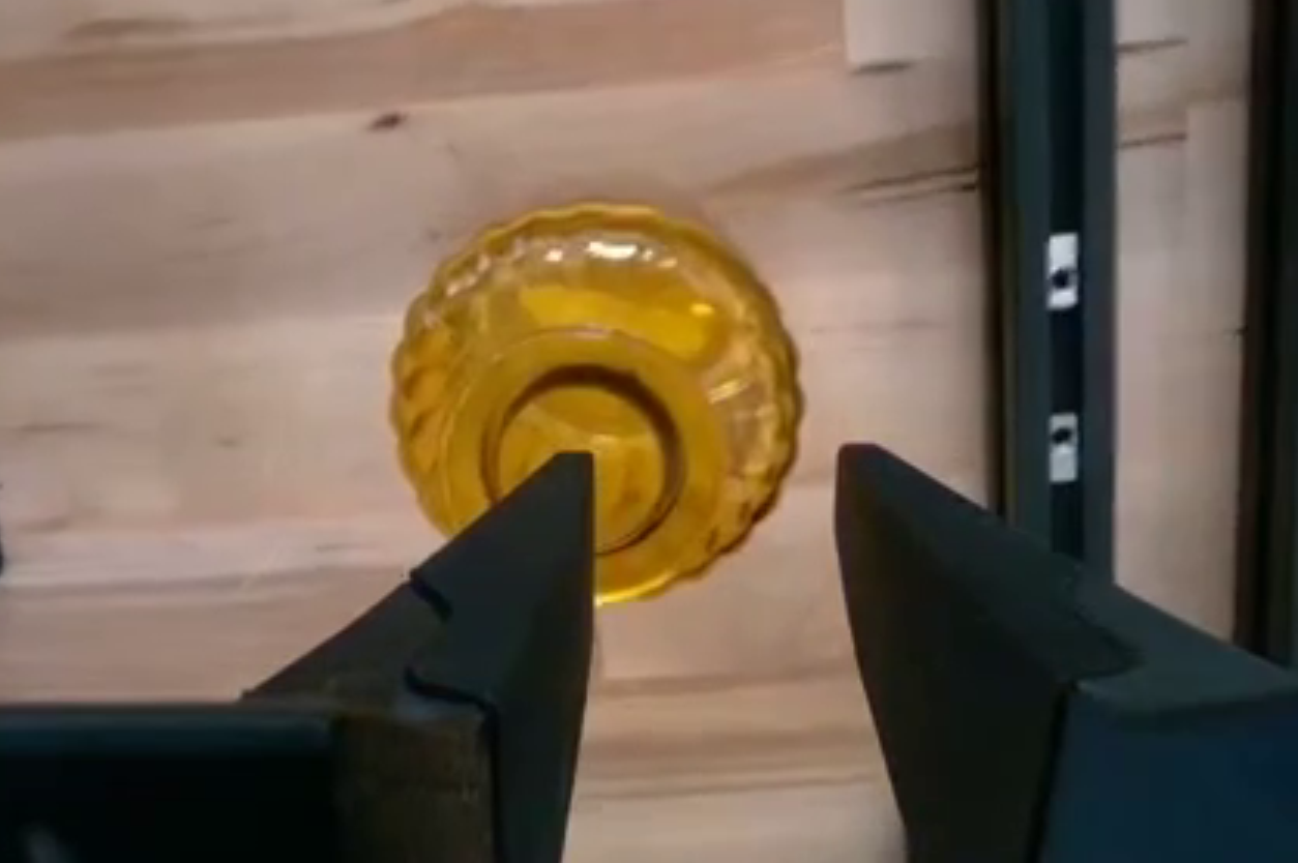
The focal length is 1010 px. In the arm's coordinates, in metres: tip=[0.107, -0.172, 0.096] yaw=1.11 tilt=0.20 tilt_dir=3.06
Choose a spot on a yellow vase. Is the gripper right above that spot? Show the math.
Yellow vase: at (653, 383)
Spot straight below the gripper: (715, 426)
Gap right in the picture ≈ -0.008 m
Gap up in the picture ≈ 0.006 m
Picture right, in the arm's axes = (cos(yaw), sin(yaw)) = (cos(1.11), sin(1.11)) = (0.445, 0.896)
Picture up, in the arm's axes = (-sin(yaw), cos(yaw)) = (-0.896, 0.445)
Move = gap right × picture right + gap up × picture up = -0.008 × (0.445, 0.896) + 0.006 × (-0.896, 0.445) = (-0.009, -0.004) m
Goal = tip + move = (0.107, -0.172) + (-0.009, -0.004) = (0.098, -0.176) m
Distance to move = √((-0.009)² + (-0.004)²) = 0.010 m
Lined up (within 0.02 m)? 0.010 < 0.02, so yes
